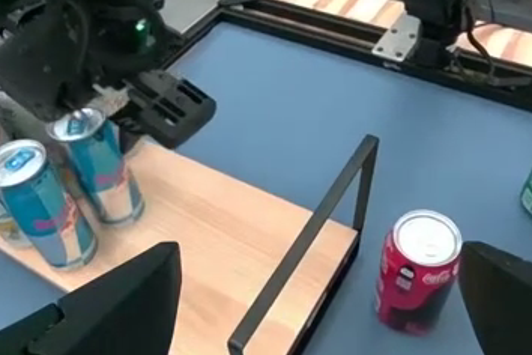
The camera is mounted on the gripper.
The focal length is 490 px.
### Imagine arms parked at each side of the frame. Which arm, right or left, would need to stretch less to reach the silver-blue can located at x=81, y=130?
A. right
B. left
B

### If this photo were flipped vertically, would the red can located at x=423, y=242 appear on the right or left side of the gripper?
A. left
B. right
B

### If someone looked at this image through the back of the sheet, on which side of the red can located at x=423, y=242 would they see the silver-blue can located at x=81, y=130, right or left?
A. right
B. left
A

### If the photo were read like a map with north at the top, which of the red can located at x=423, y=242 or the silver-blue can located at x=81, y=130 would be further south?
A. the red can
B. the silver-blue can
A

